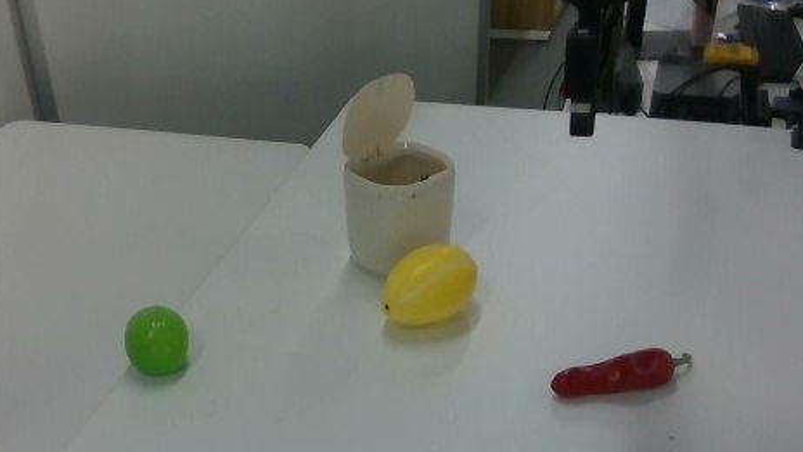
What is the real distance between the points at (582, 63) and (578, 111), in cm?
5.3
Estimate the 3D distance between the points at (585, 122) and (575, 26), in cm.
8.5
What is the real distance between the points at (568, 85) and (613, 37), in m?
0.063
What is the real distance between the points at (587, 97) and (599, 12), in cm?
7.2
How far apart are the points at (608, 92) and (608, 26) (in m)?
0.107
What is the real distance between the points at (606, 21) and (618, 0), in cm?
2.8
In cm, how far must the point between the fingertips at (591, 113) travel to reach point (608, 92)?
4.5
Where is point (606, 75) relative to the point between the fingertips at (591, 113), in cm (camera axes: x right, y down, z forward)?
2.0, -4.1, 1.6
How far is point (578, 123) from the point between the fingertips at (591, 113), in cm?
5.6
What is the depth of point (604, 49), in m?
0.943
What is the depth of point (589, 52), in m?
0.912
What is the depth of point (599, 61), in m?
0.944
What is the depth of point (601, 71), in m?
0.946
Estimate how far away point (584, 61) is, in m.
0.917
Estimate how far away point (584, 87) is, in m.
0.933
